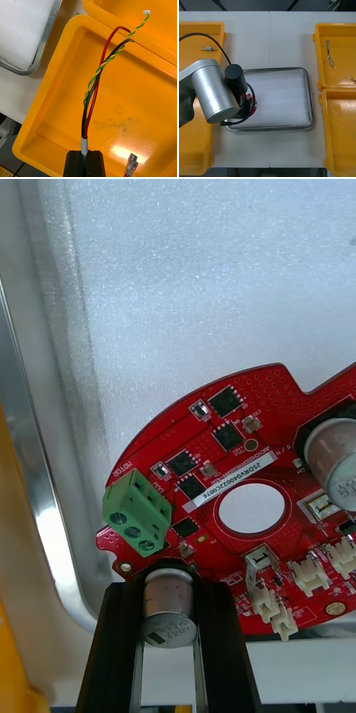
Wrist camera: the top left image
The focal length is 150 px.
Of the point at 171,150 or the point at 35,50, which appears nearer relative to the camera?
the point at 35,50

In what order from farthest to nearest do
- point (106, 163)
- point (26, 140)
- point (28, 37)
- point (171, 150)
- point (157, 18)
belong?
point (106, 163) > point (171, 150) > point (26, 140) > point (28, 37) > point (157, 18)

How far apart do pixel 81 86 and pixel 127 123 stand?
12.5 cm

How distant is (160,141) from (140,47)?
222 mm

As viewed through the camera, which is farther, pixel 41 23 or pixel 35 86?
pixel 35 86

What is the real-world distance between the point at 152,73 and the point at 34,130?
27.0 cm

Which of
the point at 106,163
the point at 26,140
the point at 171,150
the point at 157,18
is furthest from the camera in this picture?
the point at 106,163

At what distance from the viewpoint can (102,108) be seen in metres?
0.305

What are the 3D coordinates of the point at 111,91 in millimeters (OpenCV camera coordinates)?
(45, 6, 290)

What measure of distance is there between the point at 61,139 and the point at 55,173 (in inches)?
2.87

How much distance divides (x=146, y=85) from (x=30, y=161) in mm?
277

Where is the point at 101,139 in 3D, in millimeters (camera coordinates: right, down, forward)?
(29, 116, 332)

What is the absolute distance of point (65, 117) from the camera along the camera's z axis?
1.068ft

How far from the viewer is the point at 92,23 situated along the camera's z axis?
0.625ft

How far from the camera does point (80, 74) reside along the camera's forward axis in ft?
0.941

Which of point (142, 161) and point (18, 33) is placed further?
point (142, 161)

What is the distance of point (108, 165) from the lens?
0.356m

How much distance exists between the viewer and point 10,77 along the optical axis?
311 millimetres

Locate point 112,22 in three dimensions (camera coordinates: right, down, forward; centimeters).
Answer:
(3.2, -8.6, 18.7)

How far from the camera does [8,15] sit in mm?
260

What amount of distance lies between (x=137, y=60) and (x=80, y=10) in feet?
0.442

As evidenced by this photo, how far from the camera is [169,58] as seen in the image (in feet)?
0.639

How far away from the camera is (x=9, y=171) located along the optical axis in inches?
58.71
